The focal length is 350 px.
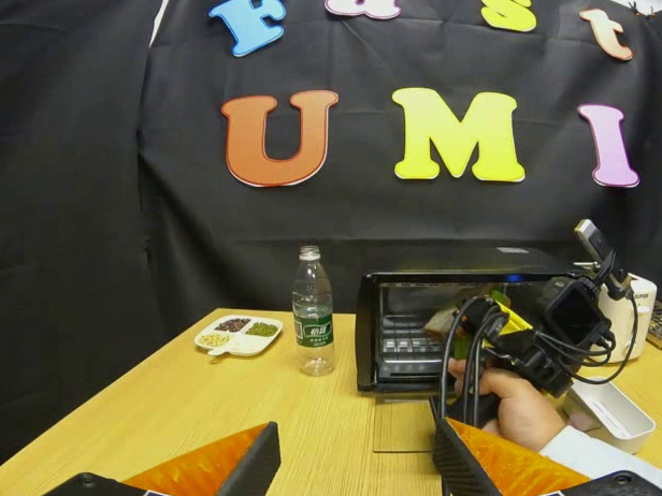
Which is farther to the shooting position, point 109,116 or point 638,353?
point 109,116

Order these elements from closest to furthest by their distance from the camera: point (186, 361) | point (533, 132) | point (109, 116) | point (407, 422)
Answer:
point (407, 422) < point (186, 361) < point (109, 116) < point (533, 132)

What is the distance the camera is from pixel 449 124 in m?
0.822

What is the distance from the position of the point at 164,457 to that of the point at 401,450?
0.277m

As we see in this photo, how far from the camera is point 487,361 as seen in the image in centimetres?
27.3

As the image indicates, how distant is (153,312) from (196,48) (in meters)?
0.872

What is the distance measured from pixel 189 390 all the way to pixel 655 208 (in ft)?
4.058

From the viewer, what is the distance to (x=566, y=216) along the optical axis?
2.534 ft

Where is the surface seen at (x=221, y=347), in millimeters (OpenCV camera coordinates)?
(-200, 197, 573)

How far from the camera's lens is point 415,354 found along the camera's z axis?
0.463 m

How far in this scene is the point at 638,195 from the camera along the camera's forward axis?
68.5cm

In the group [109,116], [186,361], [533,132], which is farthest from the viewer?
[533,132]

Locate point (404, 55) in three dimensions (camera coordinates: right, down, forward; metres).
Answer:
(0.187, -0.625, 0.812)

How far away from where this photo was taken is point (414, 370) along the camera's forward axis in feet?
1.405

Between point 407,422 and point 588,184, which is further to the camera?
point 588,184

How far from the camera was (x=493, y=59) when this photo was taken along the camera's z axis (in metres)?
0.791

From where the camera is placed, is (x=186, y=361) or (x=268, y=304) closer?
(x=186, y=361)

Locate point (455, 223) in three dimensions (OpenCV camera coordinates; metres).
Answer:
(0.313, -0.074, 0.831)

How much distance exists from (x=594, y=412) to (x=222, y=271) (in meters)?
0.877

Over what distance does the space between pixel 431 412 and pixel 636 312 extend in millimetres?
342

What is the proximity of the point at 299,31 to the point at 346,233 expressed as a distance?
0.699 metres

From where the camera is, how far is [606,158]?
71.3 cm

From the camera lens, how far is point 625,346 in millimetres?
380
